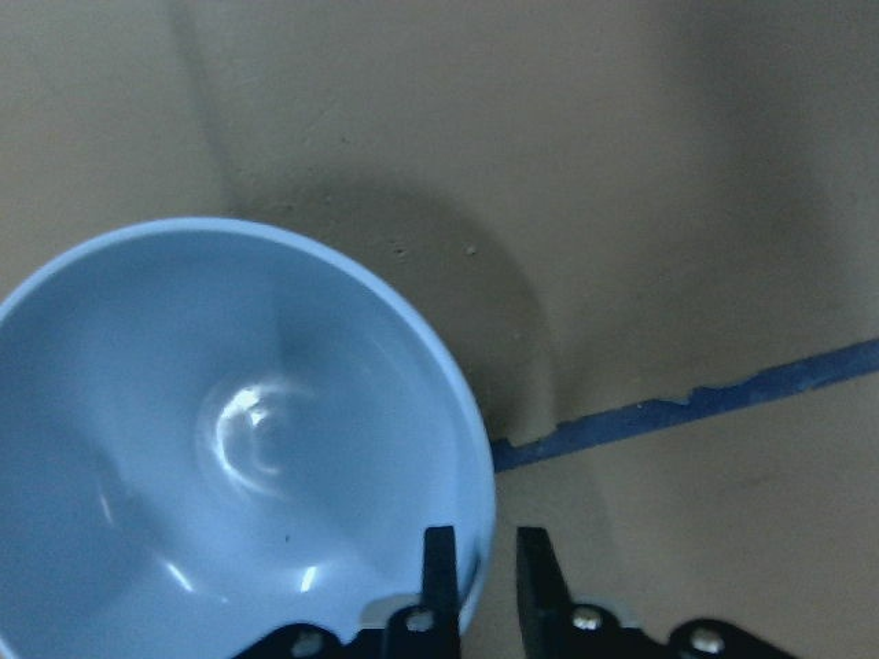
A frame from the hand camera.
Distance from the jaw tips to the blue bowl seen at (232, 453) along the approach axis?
1.6 in

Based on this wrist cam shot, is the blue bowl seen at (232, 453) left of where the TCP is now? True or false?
true

